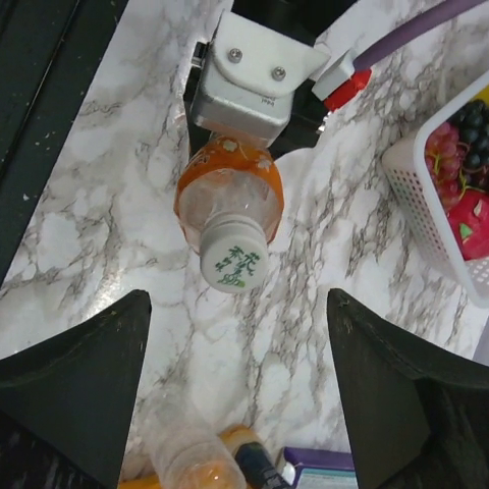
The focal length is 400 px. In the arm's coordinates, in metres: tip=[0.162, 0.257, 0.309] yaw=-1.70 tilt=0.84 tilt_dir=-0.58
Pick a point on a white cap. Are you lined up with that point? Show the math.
White cap: at (233, 250)
Spot straight below the gripper: (207, 282)
Error right in the picture ≈ 0.009 m
Error up in the picture ≈ 0.015 m
Picture right, in the arm's axes = (cos(yaw), sin(yaw)) = (cos(-1.70), sin(-1.70)) = (-0.129, -0.992)
Picture up, in the arm's axes = (-sin(yaw), cos(yaw)) = (0.992, -0.129)
Move = error right * picture right + error up * picture up = 0.009 * (-0.129, -0.992) + 0.015 * (0.992, -0.129) = (0.014, -0.011) m
Target = tip + move = (0.162, 0.257) + (0.014, -0.011) = (0.176, 0.246) m
Length of the move = sqrt(0.014^2 + (-0.011)^2) = 0.018 m
Lined up (within 0.02 m)? 0.018 < 0.02, so yes
